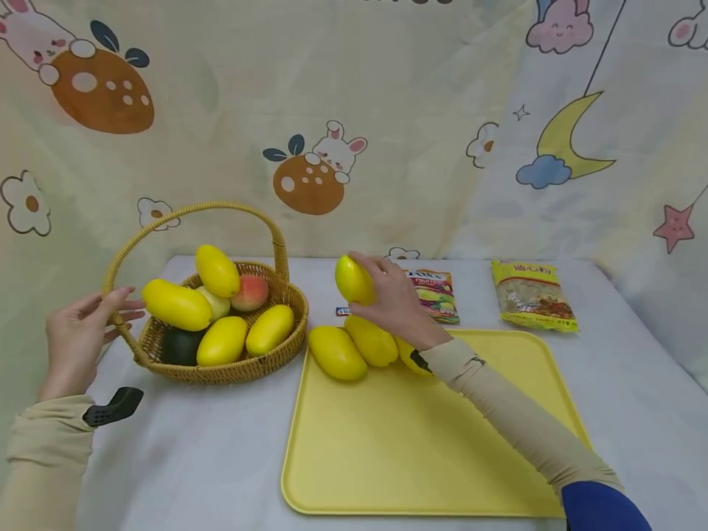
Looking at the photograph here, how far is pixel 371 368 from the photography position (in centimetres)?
56.5

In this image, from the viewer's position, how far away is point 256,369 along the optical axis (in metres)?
0.54

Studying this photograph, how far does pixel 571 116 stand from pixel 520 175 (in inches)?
5.23

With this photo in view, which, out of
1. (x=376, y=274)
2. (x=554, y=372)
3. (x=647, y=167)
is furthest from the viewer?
(x=647, y=167)

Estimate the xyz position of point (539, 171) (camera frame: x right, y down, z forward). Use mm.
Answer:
(358, -201, 639)

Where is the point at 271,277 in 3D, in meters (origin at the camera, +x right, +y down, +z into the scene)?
(-0.151, 0.025, 0.653)

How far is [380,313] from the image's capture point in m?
0.43

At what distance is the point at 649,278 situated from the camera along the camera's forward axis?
649mm

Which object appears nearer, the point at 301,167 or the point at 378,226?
the point at 301,167

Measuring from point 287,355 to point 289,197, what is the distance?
0.33 meters

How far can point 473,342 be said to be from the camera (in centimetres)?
56.5

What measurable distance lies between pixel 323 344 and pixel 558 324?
43.4cm

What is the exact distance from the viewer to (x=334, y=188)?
650mm

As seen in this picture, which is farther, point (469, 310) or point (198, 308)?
point (469, 310)

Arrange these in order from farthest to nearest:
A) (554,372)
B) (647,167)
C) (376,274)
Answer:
(647,167)
(554,372)
(376,274)

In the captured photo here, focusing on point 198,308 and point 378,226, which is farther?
point 378,226

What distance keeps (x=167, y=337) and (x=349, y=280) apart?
0.31 m

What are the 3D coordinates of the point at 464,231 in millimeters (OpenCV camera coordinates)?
(246, -84, 750)

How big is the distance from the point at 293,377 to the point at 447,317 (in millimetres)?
300

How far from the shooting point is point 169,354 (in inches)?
21.70

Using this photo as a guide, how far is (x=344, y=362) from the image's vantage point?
56.1cm

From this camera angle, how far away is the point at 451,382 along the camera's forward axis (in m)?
0.39

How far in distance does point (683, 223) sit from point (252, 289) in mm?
796
